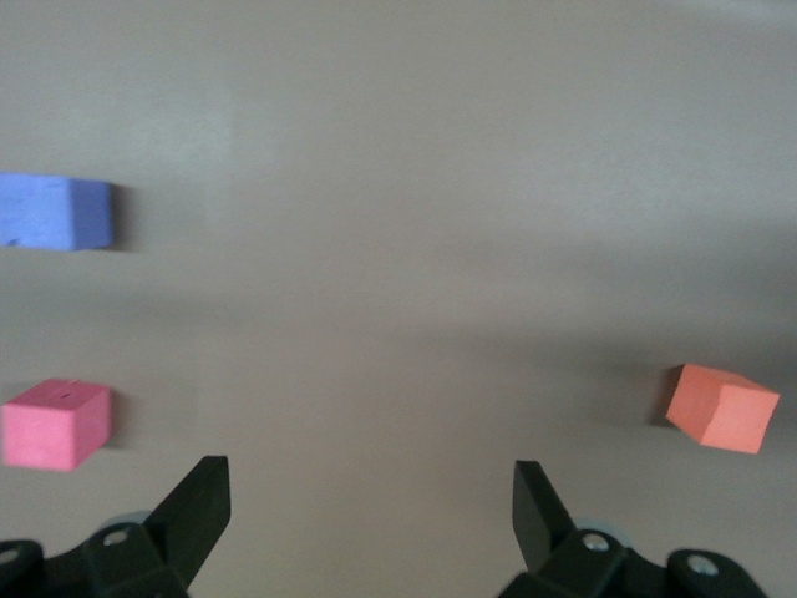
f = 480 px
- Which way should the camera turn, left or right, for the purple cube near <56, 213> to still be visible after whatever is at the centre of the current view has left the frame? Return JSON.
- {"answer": "left"}
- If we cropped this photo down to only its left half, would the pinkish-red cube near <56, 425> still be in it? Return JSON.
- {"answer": "yes"}
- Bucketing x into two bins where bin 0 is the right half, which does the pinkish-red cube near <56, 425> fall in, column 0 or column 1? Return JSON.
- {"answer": "column 1"}
